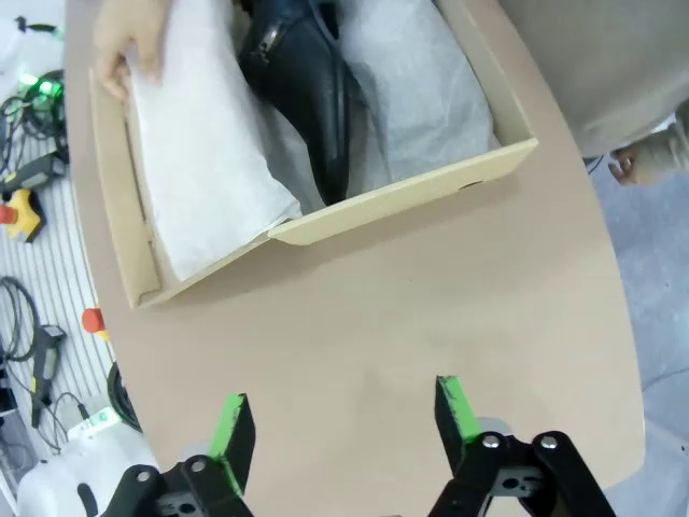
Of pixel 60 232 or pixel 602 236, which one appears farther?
pixel 60 232

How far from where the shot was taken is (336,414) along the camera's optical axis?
406 millimetres

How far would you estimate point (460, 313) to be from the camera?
1.189 feet

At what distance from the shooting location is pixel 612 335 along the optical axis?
1.021 ft

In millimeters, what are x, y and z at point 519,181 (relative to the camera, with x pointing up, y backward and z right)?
(85, -339, 175)

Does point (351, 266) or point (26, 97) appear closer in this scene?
point (351, 266)

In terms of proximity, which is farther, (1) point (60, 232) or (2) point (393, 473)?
(1) point (60, 232)

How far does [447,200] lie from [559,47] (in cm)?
20.5

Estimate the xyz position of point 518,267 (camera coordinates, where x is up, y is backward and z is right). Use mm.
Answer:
(4, -342, 172)

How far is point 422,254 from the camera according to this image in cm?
37.2

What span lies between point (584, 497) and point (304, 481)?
1.373ft

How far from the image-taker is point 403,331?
15.01 inches

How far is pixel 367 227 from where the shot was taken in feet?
1.278

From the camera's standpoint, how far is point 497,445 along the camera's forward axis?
95 millimetres

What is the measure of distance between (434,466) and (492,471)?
1.094ft

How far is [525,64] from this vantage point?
1.073ft

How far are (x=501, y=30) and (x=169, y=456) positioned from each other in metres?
0.653
